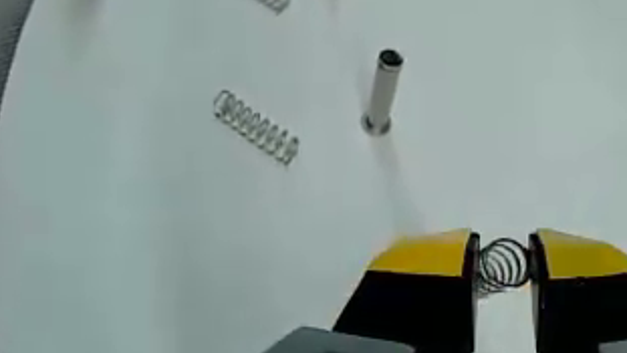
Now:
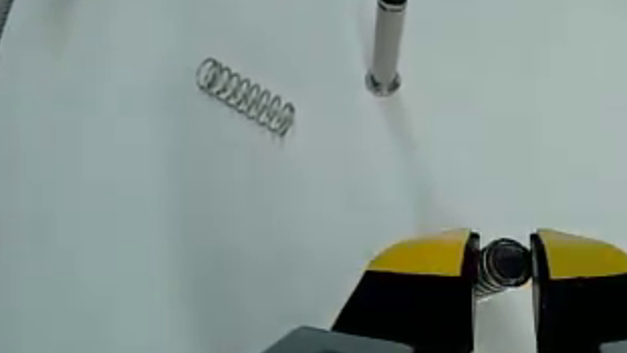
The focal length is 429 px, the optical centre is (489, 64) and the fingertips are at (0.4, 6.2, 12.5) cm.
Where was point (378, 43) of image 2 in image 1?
[375, 90]
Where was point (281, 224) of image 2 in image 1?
[281, 243]
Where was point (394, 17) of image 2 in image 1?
[390, 75]
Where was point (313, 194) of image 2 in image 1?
[311, 219]
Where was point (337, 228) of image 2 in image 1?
[330, 253]
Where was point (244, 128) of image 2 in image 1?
[252, 156]
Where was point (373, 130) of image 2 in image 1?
[367, 166]
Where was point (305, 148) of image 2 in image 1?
[306, 177]
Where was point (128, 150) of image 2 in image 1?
[144, 164]
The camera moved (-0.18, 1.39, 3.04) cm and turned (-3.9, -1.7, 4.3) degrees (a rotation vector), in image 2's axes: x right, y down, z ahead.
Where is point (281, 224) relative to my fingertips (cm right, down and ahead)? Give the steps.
Match in image 1: (281, 243)
Lens distortion: too large to triangulate
Estimated depth: about 14.9 cm
Right of the camera: about -8.4 cm
Down from the camera: about 6.5 cm
Offset = (right, down, depth) - fingertips = (-8.4, 6.5, 14.9) - (0.4, 6.2, 12.5) = (-8.8, 0.3, 2.4) cm
Would the fingertips close on that exact spot? no
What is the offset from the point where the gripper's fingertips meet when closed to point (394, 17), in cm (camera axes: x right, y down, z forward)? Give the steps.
Match in image 1: (390, 75)
Lens distortion: small
Without the rotation = (390, 75) rotated by (3.9, 1.7, -4.3) degrees = (403, 53)
Parallax in y = 53 - 17 = 36 px
Pixels from centre = 53 - 64 = -11 px
Depth = (focal length * move down - pixels from centre * move ahead) / parallax = (429 * 1.39 - (-11) * 3.04) / 36 = (596.31 - (-33.44)) / 36 = 629.75 / 36 = 17.5 cm
Right of the camera = (x - centre x) * depth / focal length = (394 - 489) * 17.5 / 429 = -3.9 cm
Down from the camera = (y - centre y) * depth / focal length = (17 - 64) * 17.5 / 429 = -1.9 cm
Offset = (right, down, depth) - fingertips = (-3.9, -1.9, 17.5) - (0.4, 6.2, 12.5) = (-4.3, -8.1, 5.0) cm
Would the fingertips close on that exact spot? no
